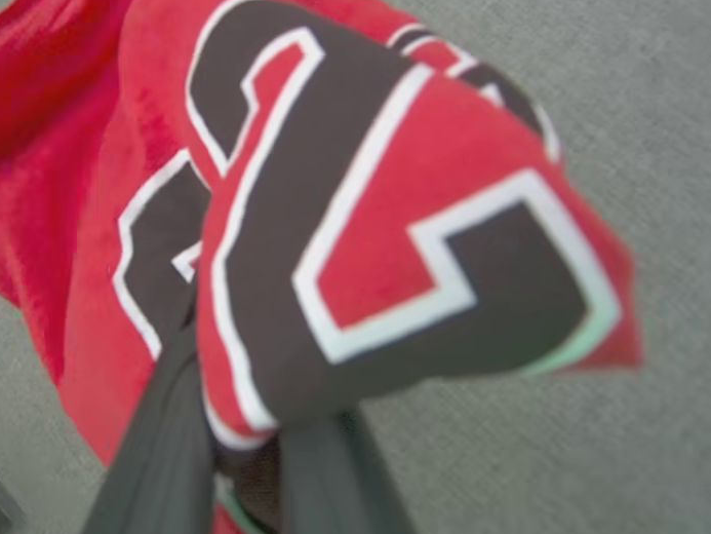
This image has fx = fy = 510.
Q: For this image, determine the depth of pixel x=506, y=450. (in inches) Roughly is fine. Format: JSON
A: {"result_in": 8}
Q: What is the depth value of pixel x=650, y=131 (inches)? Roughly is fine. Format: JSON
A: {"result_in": 8}
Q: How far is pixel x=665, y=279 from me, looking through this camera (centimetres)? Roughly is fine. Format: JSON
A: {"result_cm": 20}
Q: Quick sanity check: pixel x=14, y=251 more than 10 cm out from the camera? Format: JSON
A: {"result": true}
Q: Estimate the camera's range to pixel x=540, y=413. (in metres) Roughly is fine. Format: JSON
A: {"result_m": 0.19}
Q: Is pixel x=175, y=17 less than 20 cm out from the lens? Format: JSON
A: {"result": true}
